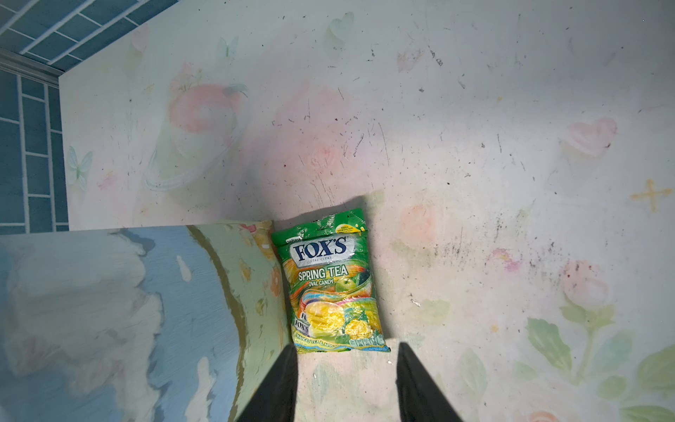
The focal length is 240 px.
Left or right of the claw is the green chip bag at 324,247?
Answer:
left
How far forward must the end effector still travel before its fingertips draw level with the green chip bag at 324,247, in centimetres?
Answer:
19cm
